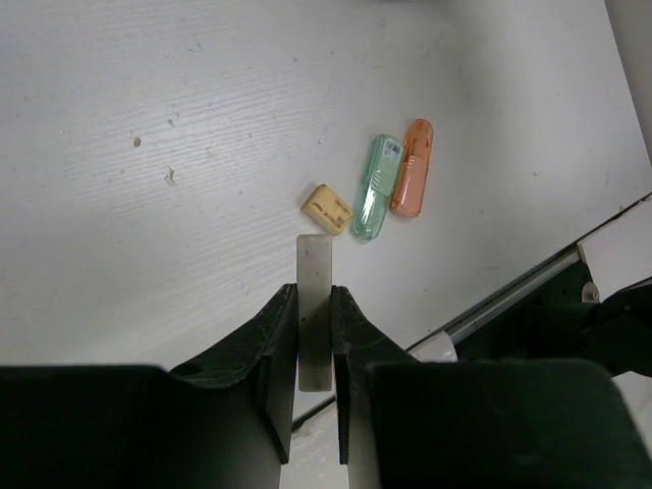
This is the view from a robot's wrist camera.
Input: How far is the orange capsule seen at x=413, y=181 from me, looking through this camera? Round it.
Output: Maybe 32 centimetres.
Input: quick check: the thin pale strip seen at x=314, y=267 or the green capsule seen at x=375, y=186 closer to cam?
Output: The thin pale strip, it seems.
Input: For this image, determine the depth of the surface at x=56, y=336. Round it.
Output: Estimated at 22 centimetres.
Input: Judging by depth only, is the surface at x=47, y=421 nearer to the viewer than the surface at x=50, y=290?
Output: Yes
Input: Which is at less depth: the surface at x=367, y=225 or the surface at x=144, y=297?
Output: The surface at x=144, y=297 is the nearer one.
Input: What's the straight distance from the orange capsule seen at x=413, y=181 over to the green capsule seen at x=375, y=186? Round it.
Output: That's roughly 4 centimetres.
